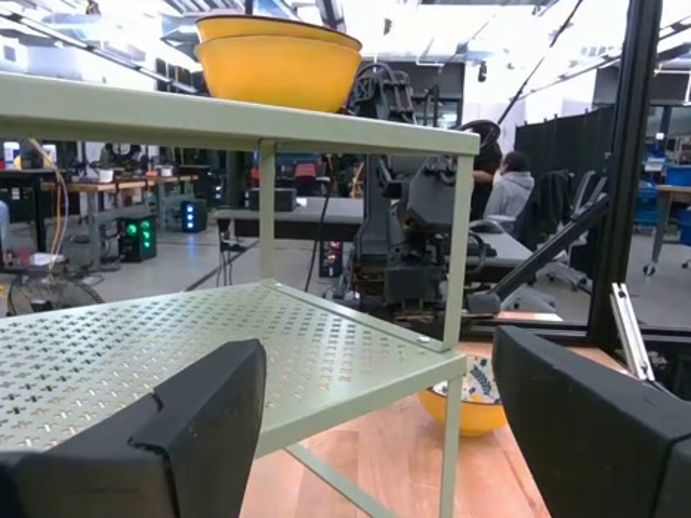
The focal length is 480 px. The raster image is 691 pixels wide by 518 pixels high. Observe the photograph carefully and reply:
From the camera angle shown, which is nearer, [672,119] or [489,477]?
[489,477]

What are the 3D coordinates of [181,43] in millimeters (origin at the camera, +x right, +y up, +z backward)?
(-1481, 1940, -4259)

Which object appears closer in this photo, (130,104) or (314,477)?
(130,104)

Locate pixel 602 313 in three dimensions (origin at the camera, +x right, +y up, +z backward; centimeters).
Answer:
(38.9, -8.2, -73.2)

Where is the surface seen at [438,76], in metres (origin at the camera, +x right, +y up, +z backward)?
(0.795, 1.561, -4.116)

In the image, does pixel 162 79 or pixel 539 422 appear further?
pixel 162 79

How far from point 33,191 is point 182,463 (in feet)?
13.930

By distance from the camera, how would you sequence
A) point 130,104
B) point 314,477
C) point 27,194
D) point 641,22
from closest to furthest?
point 130,104, point 314,477, point 641,22, point 27,194

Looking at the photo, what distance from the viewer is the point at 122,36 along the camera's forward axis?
13.443ft

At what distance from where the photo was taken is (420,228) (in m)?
0.515

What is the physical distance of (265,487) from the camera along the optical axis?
0.385 m

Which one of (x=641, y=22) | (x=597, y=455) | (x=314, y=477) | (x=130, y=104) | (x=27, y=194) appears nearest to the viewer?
(x=597, y=455)

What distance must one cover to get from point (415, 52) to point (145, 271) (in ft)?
9.340

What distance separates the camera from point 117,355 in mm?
271

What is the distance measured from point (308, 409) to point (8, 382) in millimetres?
150

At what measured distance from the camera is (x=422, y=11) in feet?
13.105

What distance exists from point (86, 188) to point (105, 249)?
49.3cm

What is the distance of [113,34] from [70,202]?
1.563 m

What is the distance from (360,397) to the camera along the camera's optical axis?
251 mm

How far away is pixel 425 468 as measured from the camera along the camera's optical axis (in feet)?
1.375

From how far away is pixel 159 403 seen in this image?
7.0 centimetres

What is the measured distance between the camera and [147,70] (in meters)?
4.194

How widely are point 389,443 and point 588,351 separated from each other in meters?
0.421
